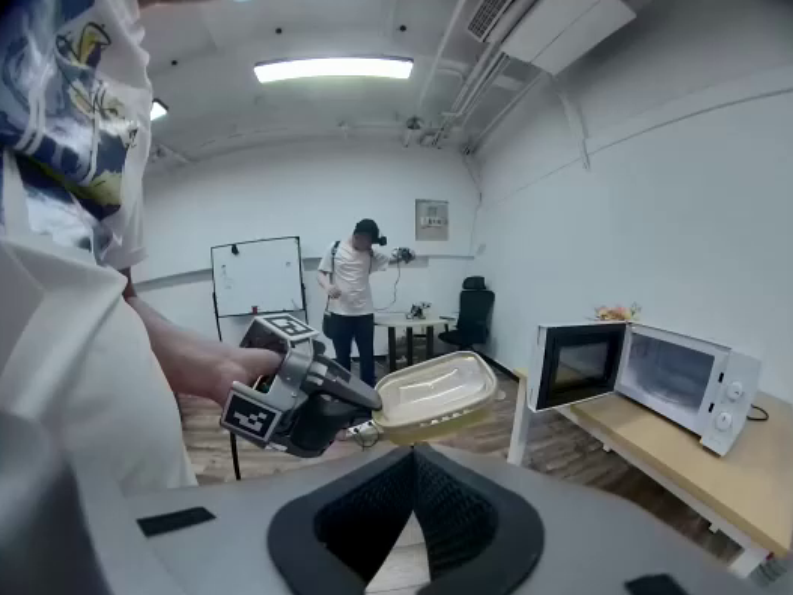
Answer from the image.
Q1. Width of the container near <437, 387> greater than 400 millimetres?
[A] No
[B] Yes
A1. [A] No

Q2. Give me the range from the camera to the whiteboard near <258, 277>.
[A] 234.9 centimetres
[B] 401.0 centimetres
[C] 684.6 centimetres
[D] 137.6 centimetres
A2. [A] 234.9 centimetres

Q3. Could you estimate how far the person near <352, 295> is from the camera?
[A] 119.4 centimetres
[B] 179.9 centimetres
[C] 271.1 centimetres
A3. [B] 179.9 centimetres

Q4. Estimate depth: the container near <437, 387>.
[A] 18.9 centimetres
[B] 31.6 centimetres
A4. [B] 31.6 centimetres

